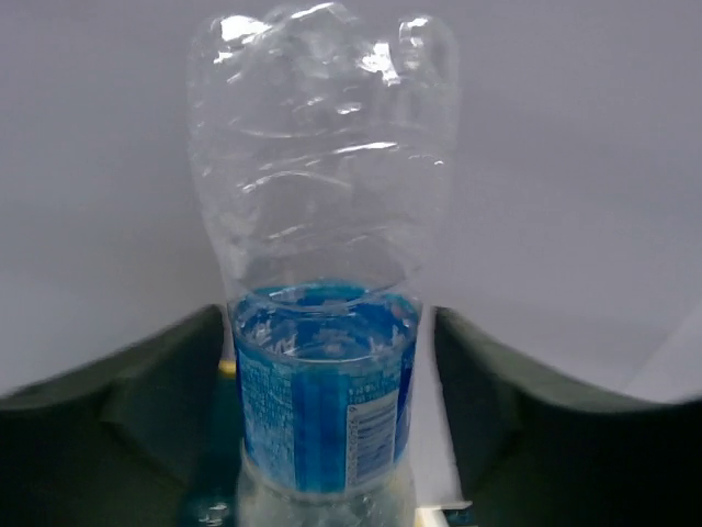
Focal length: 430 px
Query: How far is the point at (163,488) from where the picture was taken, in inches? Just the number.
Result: 3.9
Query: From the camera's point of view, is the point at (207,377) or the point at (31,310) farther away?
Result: point at (31,310)
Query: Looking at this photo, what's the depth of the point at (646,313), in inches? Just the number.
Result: 21.0
